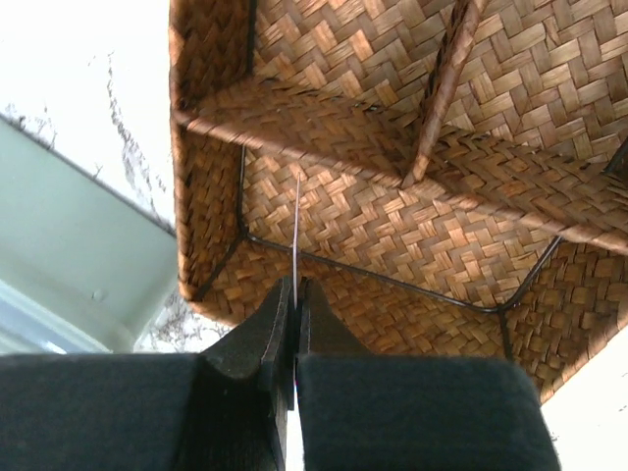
[request] How far back from the lens is pixel column 496, row 127?
Options: 0.190 m | 0.383 m
[reply] 0.190 m
[request] Assess if pixel column 353, row 207 is at a larger distance from the camera than pixel column 610, row 118.
Options: Yes | No
[reply] Yes
[request] As seen in the photo, which lies farther from the camera: pixel column 295, row 305 or pixel column 337, row 189?
Options: pixel column 337, row 189 | pixel column 295, row 305
[reply] pixel column 337, row 189
[request] I'm wondering how far pixel column 529, row 393 is from pixel column 496, row 127.
Options: 0.187 m | 0.094 m | 0.741 m | 0.372 m
[reply] 0.187 m
[request] Looking from the camera, how much further away is pixel column 127, row 312 than pixel column 529, row 393?
Options: 0.188 m | 0.042 m | 0.114 m | 0.070 m
[reply] 0.188 m
[request] Say how far pixel column 610, row 118 is from pixel column 353, row 207.
Options: 0.133 m | 0.066 m
[reply] 0.133 m
